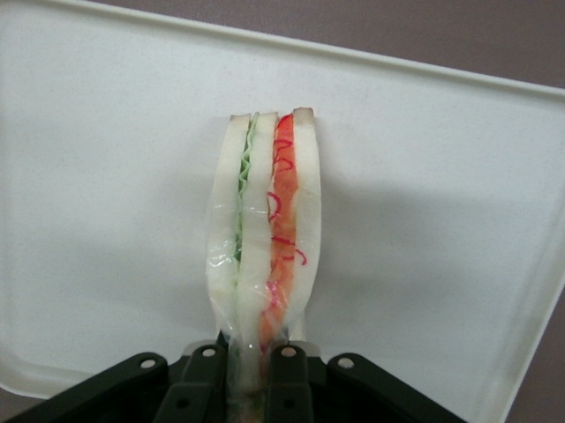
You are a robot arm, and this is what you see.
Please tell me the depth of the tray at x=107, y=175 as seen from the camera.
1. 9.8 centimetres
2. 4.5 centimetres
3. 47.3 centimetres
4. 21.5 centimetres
4. 21.5 centimetres
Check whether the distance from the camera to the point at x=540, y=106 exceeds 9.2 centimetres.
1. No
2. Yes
2. Yes
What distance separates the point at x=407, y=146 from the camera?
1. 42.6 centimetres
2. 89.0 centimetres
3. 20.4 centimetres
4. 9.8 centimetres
3. 20.4 centimetres
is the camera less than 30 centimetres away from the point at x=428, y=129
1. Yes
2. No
1. Yes
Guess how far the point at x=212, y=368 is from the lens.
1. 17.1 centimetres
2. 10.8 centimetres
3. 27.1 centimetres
2. 10.8 centimetres
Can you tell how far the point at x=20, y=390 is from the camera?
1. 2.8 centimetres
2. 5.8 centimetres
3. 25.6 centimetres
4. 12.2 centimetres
3. 25.6 centimetres
